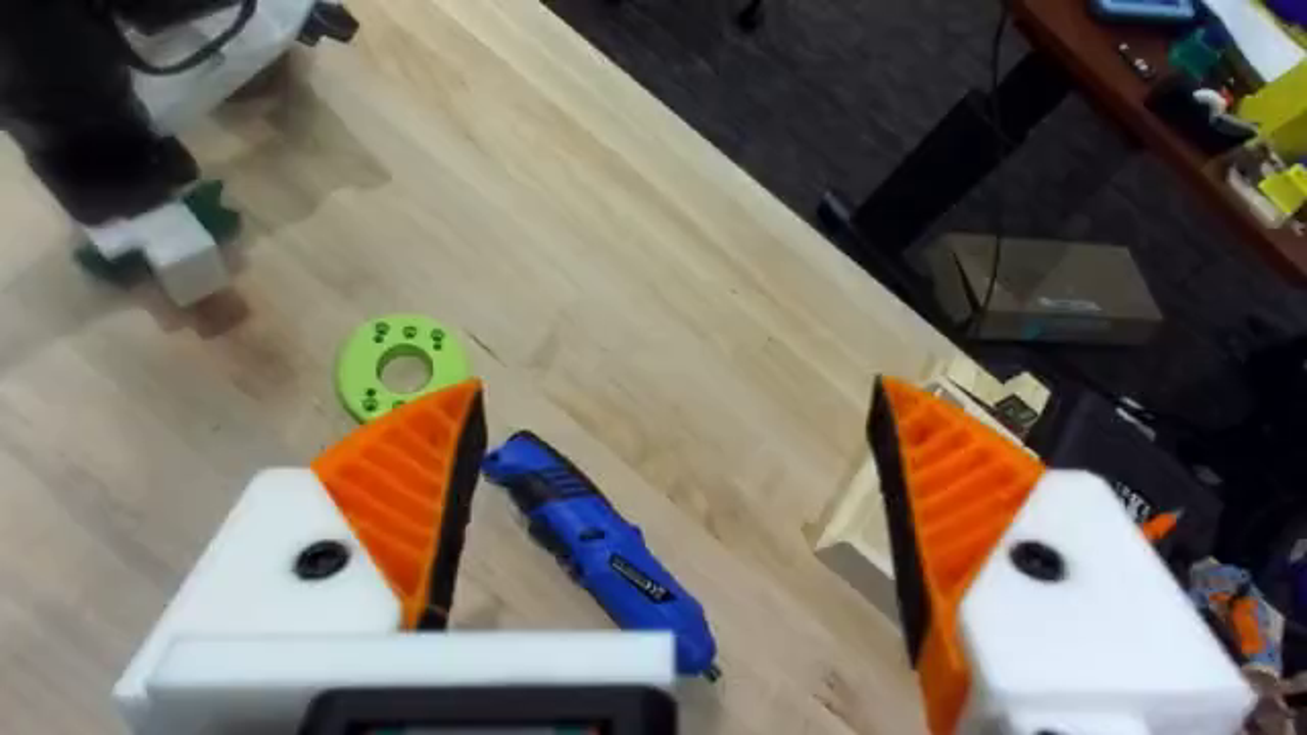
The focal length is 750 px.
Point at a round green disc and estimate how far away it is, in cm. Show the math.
Location: (401, 335)
Opposite edges: (337, 384), (453, 334)
Size in the image = √((453 - 337)² + (384 - 334)²) = 126 px
Real size ≈ 8.5 cm
Distance from the camera = focal length · real size / size in the image = 750 · 8.5 / 126 = 50.6 cm
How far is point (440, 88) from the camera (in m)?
0.66
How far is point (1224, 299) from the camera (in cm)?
234.6
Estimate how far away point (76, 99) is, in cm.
34.5
